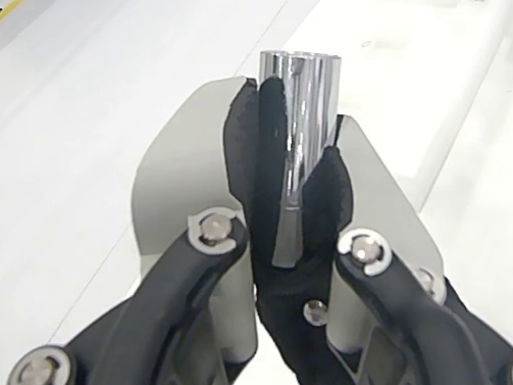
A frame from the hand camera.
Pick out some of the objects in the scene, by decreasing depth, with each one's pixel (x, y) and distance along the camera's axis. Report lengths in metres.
- small metal part: [365, 246], 0.091 m
- small metal part: [210, 231], 0.090 m

